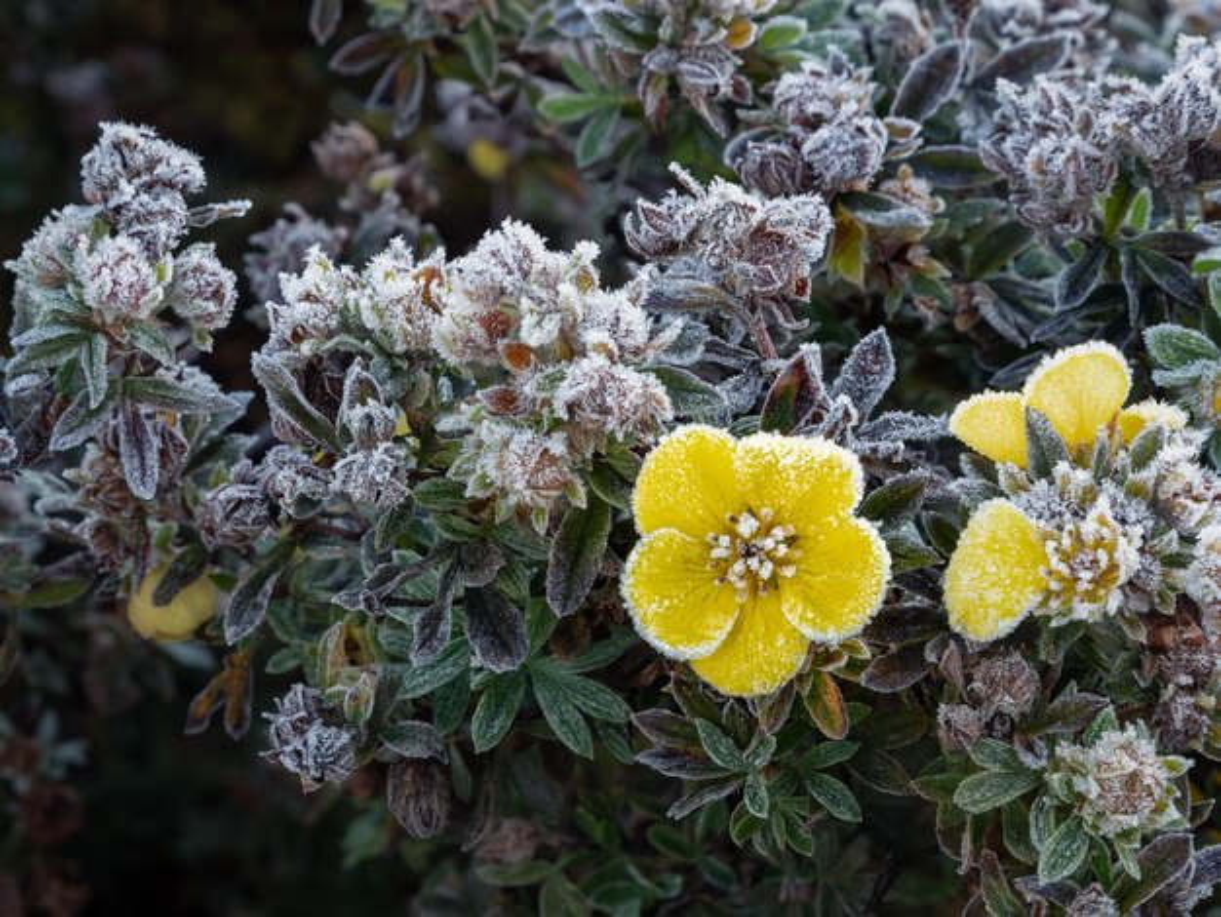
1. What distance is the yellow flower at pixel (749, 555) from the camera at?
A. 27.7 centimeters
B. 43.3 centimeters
A. 27.7 centimeters
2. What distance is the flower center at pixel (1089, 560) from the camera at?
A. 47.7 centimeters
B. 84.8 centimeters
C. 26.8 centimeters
C. 26.8 centimeters
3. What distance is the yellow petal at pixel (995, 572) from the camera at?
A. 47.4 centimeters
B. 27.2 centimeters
B. 27.2 centimeters
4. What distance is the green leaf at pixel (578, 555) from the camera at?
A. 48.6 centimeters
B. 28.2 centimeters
B. 28.2 centimeters
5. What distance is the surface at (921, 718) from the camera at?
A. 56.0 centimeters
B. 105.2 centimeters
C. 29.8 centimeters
C. 29.8 centimeters
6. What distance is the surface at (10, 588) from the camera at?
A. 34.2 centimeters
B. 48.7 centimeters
A. 34.2 centimeters
